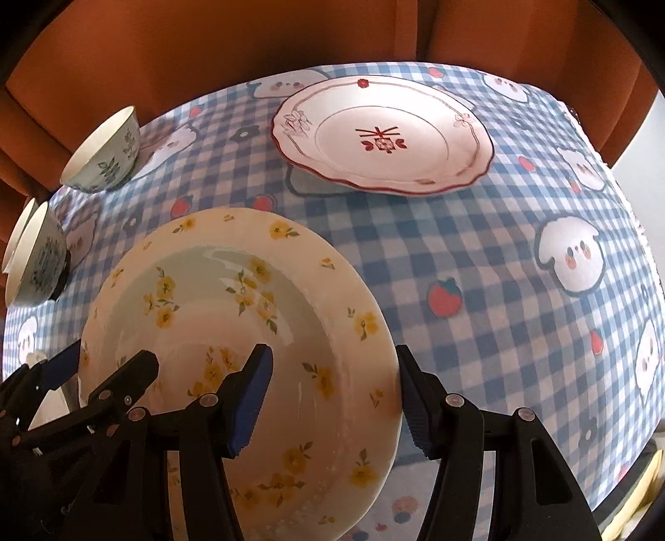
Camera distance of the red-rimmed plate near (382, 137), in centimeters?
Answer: Maybe 18.9 cm.
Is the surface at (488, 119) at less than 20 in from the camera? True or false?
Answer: True.
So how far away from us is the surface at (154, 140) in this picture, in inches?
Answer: Depth: 9.7 in.
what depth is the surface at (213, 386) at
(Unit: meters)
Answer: It's roughly 0.124 m from the lens.
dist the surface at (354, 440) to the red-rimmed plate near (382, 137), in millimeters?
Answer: Straight line: 215 mm.
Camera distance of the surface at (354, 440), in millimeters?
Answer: Somewhere near 86 mm.
